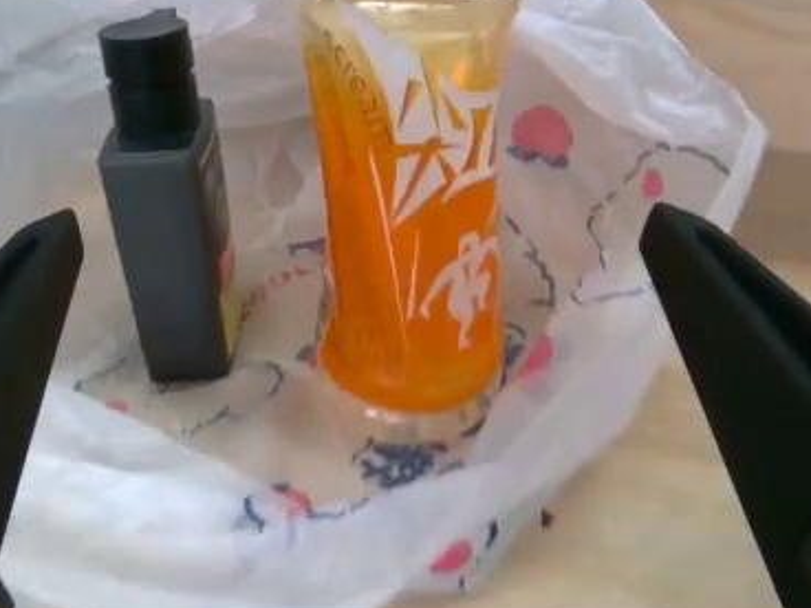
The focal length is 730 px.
the black cap at (148,53) span across (mm) ... 21
the bag at (208,509) z distance from camera (mm) ... 219
estimated depth of the black bottle at (157,161) (mm) ... 196
the black cap at (148,53) tip-to-tip length (mm) ... 33
